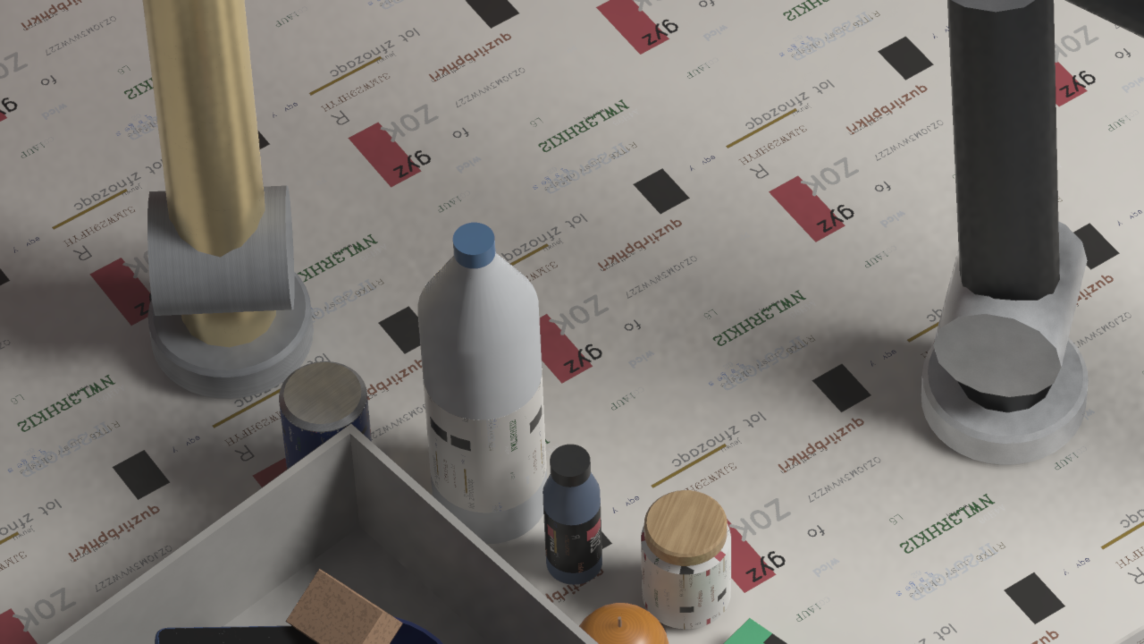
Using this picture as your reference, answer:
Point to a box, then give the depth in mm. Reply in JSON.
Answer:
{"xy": [340, 614], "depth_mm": 3541}

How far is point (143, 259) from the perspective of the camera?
12.801 ft

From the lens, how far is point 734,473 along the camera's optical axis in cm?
375.6

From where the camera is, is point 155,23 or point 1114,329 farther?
point 1114,329

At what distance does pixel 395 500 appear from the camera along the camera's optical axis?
3.64 metres

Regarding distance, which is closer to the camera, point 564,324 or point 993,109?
point 993,109

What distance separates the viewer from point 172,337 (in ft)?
12.49

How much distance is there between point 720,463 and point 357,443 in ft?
0.98

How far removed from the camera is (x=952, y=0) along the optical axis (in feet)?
11.07

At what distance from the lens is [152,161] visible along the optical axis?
3.96 metres

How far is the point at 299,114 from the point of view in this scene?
13.098 ft

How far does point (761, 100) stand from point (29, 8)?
61.3 cm

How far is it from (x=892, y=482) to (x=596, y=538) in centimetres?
24.4

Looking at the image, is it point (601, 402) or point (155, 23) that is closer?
point (155, 23)

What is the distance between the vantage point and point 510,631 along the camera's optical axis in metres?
3.62

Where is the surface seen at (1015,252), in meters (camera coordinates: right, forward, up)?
(0.324, 3.593, 0.051)

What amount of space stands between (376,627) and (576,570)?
0.698 feet

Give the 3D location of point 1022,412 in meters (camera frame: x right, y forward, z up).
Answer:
(0.343, 3.741, -0.069)
